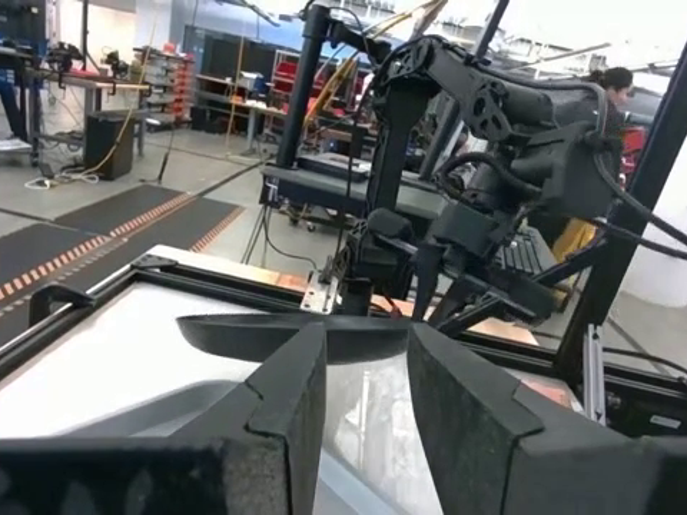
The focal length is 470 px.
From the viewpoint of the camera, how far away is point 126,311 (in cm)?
75.2

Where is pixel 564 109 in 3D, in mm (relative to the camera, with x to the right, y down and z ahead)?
(204, -137, 435)

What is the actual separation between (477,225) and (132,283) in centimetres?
68.0

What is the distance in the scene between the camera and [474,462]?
70 mm

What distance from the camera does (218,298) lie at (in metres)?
0.871

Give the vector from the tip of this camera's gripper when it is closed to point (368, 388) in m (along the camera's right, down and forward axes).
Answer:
(0.031, 0.179, 0.597)

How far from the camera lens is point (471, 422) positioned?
0.071 metres

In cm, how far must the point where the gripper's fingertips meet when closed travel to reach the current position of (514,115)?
40.4

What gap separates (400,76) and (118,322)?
56.4 cm

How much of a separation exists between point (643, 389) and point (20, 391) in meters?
1.031

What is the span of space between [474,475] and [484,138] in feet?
1.439

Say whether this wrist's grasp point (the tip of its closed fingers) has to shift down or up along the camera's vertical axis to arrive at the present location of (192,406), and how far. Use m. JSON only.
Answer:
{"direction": "down", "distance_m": 0.161}

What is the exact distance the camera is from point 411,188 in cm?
131.0

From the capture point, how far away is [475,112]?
481mm

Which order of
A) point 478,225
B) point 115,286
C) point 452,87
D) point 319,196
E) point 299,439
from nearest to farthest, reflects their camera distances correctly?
point 299,439 → point 478,225 → point 452,87 → point 115,286 → point 319,196

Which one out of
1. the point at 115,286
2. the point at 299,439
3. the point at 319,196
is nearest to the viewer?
the point at 299,439

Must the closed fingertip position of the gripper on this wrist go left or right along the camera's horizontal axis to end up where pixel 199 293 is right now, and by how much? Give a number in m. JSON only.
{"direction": "left", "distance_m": 0.280}

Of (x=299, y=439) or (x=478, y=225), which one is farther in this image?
(x=478, y=225)

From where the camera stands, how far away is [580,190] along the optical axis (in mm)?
385

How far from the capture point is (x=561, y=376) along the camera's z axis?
2.761 ft

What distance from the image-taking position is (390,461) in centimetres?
56.9

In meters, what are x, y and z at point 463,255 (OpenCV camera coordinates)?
(0.108, -0.002, 0.424)

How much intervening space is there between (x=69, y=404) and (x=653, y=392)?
3.251 feet

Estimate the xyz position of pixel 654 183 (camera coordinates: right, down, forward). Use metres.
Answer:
(0.476, -0.113, 0.723)

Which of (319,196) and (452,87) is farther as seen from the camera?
(319,196)

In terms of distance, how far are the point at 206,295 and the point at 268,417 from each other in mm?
846

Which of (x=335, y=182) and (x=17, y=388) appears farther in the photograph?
(x=335, y=182)
